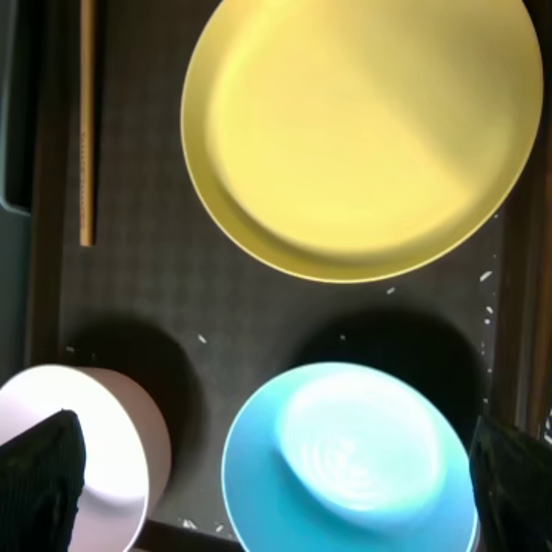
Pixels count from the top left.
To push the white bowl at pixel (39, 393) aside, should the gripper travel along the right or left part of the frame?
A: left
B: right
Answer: A
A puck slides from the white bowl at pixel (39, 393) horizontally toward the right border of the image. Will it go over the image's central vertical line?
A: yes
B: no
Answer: A
